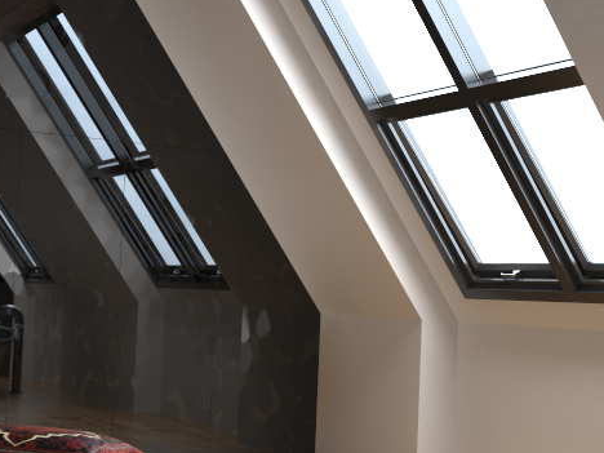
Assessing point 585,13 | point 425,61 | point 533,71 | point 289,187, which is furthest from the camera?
point 289,187

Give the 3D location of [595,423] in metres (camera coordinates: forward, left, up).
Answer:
(5.85, -1.46, -0.99)

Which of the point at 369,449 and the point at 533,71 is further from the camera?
the point at 369,449

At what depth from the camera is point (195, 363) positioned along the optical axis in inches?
281

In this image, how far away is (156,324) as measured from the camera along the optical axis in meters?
7.00

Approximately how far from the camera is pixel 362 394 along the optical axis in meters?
7.14

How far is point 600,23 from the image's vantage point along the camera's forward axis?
441 cm

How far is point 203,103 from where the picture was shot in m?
7.13

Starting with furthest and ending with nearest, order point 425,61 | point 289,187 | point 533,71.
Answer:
point 289,187, point 425,61, point 533,71

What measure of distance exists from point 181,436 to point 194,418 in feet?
0.46

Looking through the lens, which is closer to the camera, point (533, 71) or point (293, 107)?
point (533, 71)

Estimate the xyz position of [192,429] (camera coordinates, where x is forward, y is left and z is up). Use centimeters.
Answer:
(710, 68, -127)

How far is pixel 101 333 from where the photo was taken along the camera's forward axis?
681cm

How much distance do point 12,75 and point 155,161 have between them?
1027 millimetres

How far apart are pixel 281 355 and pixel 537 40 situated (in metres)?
3.09

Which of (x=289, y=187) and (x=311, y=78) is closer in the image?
(x=311, y=78)

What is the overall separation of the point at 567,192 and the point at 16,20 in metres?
3.27

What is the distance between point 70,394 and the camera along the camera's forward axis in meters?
6.69

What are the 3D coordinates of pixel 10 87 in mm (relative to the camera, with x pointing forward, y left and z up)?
(6568, 1695, 813)

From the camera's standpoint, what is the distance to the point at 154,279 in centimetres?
700

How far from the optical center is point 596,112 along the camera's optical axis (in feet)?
16.8

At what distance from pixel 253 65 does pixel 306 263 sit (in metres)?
1.50

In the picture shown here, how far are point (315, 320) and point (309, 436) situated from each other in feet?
2.51
